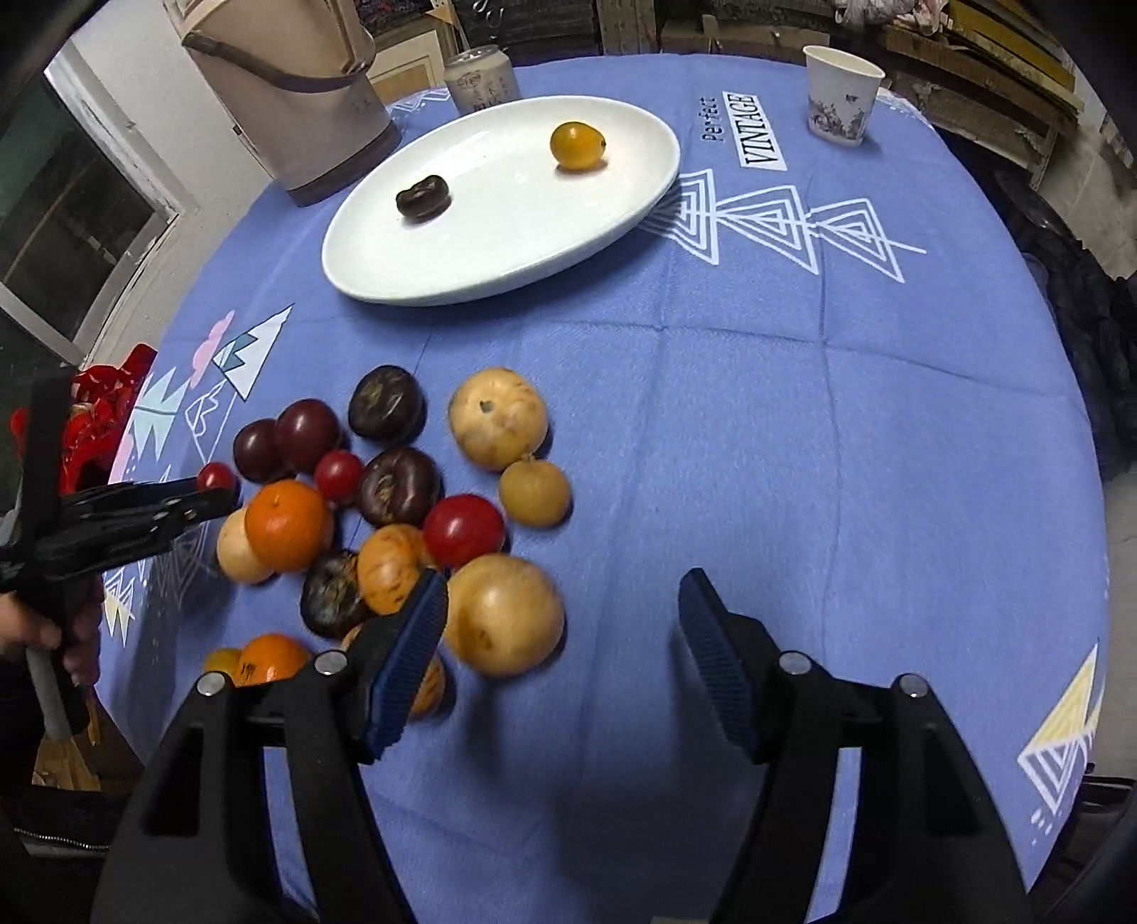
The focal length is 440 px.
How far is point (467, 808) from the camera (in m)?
0.14
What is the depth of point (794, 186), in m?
0.23
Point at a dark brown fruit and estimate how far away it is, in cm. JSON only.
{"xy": [423, 197], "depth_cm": 25.8}
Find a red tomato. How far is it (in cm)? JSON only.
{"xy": [464, 530], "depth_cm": 16.2}
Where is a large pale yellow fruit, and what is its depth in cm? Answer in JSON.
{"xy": [504, 615], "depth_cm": 13.8}
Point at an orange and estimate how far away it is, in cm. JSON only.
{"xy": [288, 524], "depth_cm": 17.1}
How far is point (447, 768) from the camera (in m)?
0.15
